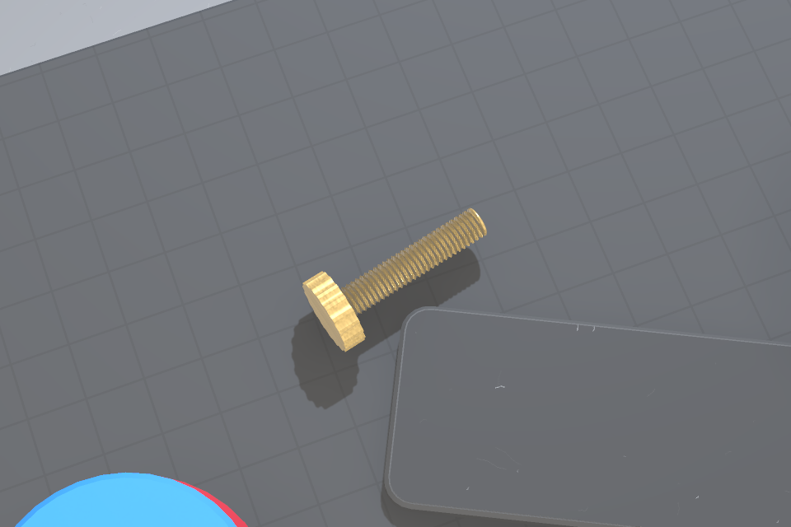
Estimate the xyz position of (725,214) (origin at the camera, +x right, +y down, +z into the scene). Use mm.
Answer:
(123, -18, 624)

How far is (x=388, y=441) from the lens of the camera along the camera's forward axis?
1.927 ft

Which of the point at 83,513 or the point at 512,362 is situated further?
the point at 512,362

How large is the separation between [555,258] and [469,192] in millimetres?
41

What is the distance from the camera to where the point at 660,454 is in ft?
1.917

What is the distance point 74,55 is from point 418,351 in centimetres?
18.0

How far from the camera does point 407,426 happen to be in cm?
58.8

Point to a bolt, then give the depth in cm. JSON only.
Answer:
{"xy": [386, 278], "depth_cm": 59.5}

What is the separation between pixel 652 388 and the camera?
1.944 ft

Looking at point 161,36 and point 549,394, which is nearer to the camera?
point 549,394

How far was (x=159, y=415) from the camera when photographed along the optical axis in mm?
597

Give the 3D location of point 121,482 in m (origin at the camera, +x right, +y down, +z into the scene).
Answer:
(-0.078, 0.063, 0.479)

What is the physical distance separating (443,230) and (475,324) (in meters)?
0.036

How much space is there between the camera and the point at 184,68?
0.644m

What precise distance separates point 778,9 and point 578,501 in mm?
215

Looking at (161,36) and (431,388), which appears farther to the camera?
(161,36)

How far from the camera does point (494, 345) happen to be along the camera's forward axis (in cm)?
59.8

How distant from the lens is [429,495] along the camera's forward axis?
0.579 m
